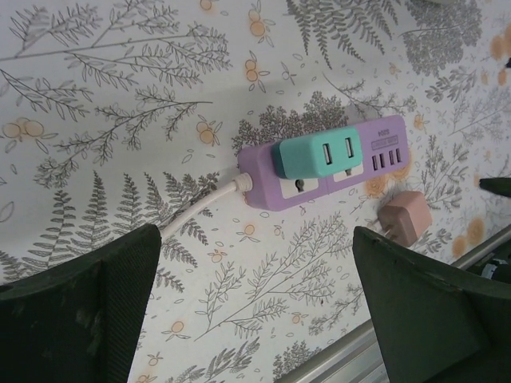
Compared with the jaws, the teal plug near [320, 155] is off to the right.
I need to move sideways to line up with the purple power strip near [384, 140], and the move is 113 mm right.
From the look of it, the teal plug near [320, 155] is 182 mm from the camera.
Measured along the approach axis, the fingertips are short of the purple power strip near [384, 140] by 130 mm.
